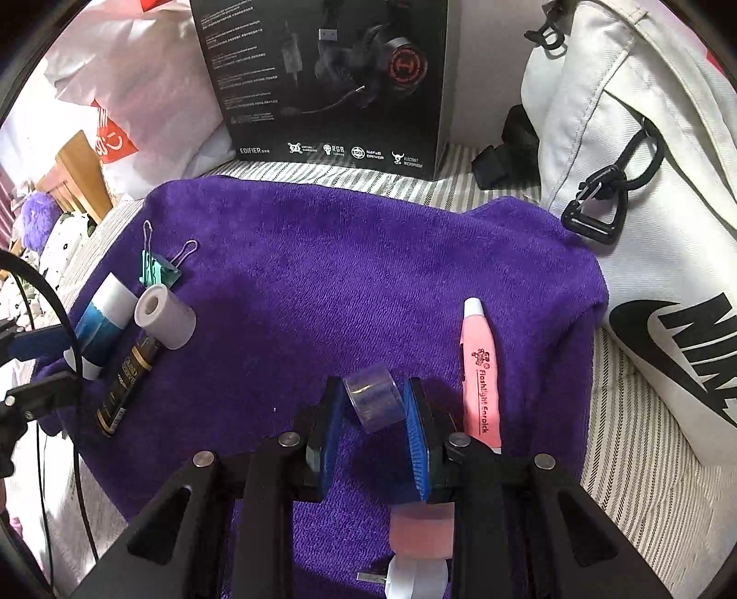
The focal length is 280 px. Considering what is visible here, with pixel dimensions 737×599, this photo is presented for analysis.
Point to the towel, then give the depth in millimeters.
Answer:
[350,277], 160 millimeters

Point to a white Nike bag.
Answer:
(645, 194)

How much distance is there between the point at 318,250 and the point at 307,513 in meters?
0.145

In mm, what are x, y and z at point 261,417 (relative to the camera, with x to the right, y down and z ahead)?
(-55, 51, 124)

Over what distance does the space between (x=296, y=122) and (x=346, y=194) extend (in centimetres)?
11.8

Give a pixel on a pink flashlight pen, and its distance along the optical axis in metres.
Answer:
(479,373), 0.119 metres

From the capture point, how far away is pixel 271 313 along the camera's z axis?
152 mm

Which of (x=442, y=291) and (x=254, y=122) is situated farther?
(x=254, y=122)

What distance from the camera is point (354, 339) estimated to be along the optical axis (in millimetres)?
142

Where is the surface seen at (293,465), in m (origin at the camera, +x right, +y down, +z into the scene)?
(-0.023, 0.043, 0.070)

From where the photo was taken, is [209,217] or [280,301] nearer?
[280,301]

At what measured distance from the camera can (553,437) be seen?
95mm

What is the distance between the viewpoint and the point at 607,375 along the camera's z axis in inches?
5.01

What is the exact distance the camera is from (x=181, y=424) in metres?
0.121

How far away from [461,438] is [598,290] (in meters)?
0.099

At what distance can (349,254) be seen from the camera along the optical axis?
16.4cm

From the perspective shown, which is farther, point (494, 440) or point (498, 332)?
point (498, 332)

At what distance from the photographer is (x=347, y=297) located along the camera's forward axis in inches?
6.06

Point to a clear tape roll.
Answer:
(376, 402)

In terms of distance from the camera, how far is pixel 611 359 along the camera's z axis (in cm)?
13.2

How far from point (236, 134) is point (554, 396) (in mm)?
332
